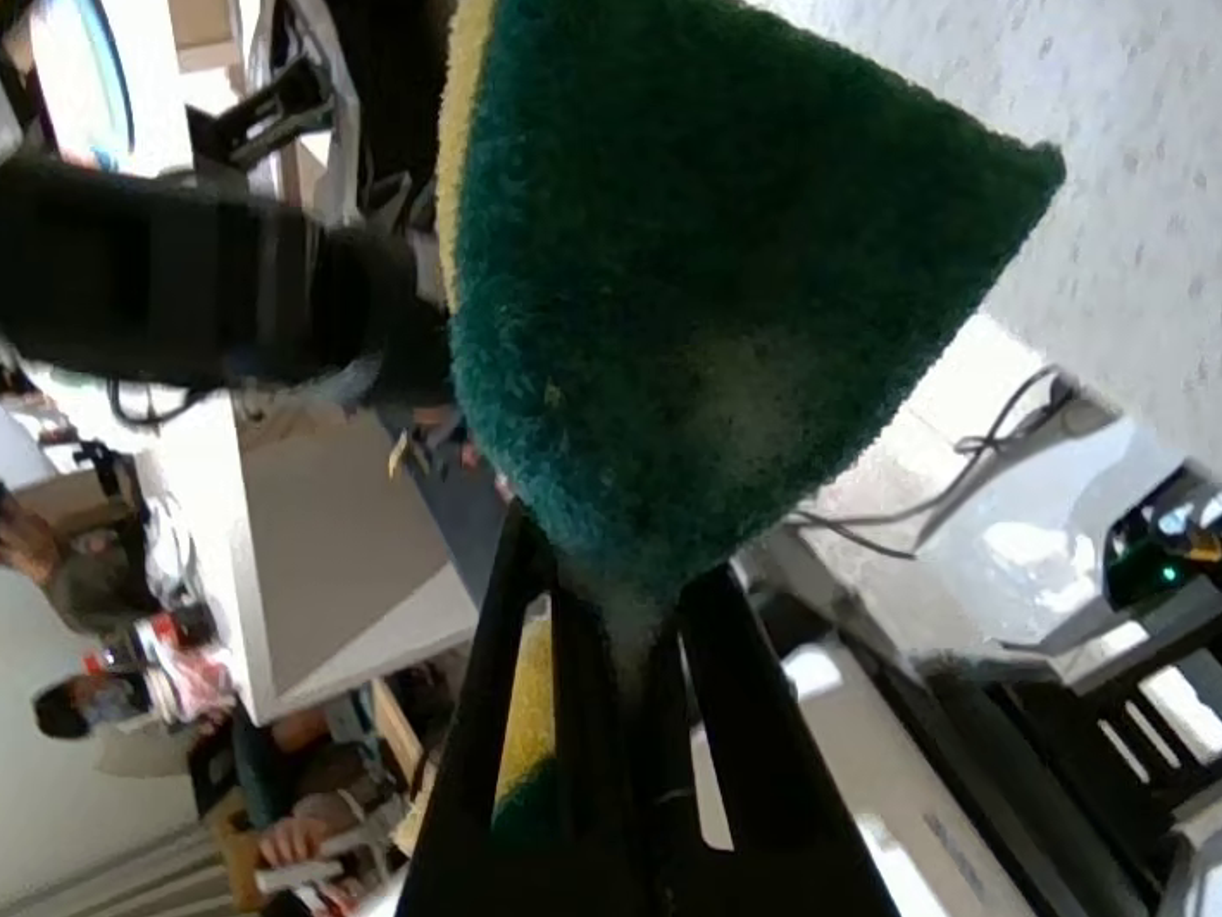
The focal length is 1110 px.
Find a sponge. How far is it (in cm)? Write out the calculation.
Location: (736, 221)
Edges: (546, 532), (791, 28)
Span in pixels = sqrt((791 - 546)**2 + (532 - 28)**2) = 560 px
Real span ~ 4.6 cm
Depth = focal length * real span / span in pixels = 1110 * 4.6 / 560 = 9.1 cm
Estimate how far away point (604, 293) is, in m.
0.091
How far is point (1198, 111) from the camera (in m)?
0.228
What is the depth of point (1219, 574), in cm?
91.5
